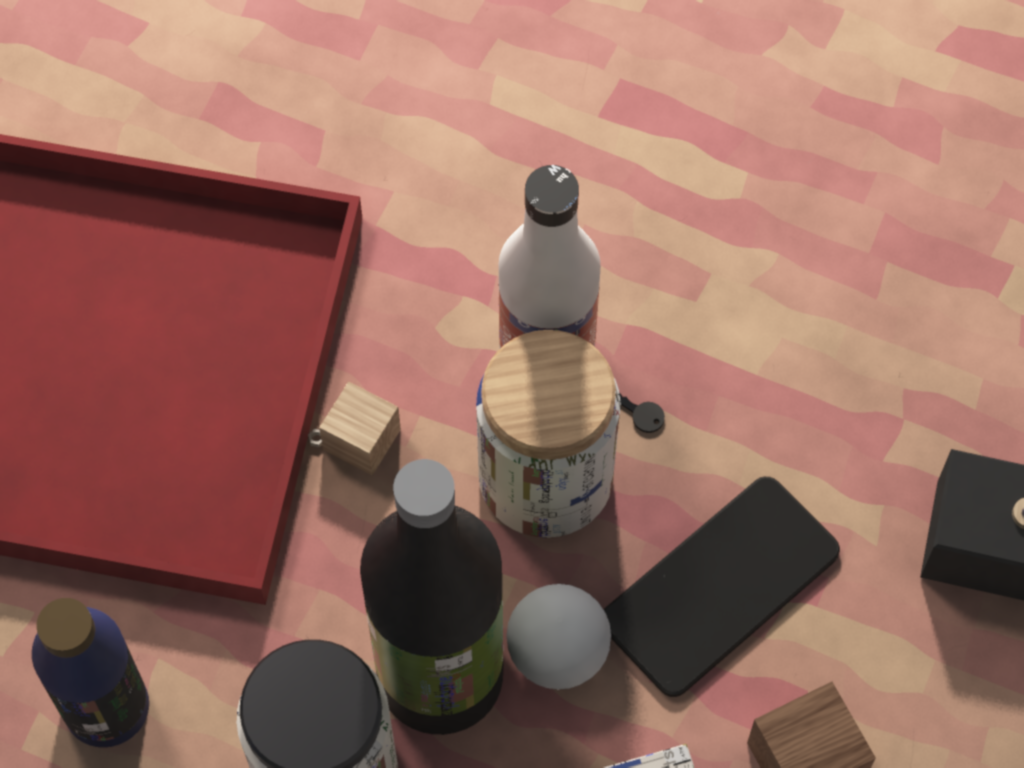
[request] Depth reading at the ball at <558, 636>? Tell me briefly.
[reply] 1.43 meters or so.
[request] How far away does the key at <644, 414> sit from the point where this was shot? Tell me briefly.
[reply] The key at <644, 414> sits about 1.55 meters away.
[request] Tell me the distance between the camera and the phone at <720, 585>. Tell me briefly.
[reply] Approximately 1.50 meters.
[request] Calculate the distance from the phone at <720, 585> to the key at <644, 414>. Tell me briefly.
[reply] Estimated: 0.12 meters.
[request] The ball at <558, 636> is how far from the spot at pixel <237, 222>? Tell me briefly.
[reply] 0.37 meters or so.
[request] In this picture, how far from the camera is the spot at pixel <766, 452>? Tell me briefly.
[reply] Its depth is about 1.54 meters.
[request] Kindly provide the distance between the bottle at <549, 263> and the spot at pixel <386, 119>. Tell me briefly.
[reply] Around 0.28 meters.
